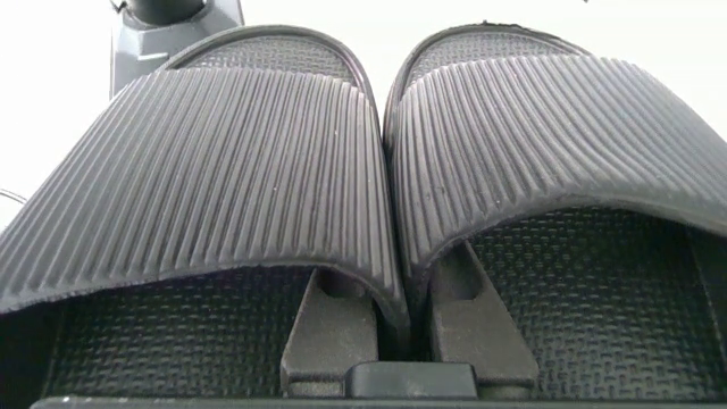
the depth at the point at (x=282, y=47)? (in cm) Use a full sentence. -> The point at (x=282, y=47) sits 13.8 centimeters from the camera.
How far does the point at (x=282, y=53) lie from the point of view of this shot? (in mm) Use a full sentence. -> The z-distance from the camera to the point at (x=282, y=53) is 135 millimeters.
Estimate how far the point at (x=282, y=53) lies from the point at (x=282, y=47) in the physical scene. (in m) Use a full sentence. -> A string stretched from the point at (x=282, y=47) to the point at (x=282, y=53) would measure 0.005 meters.
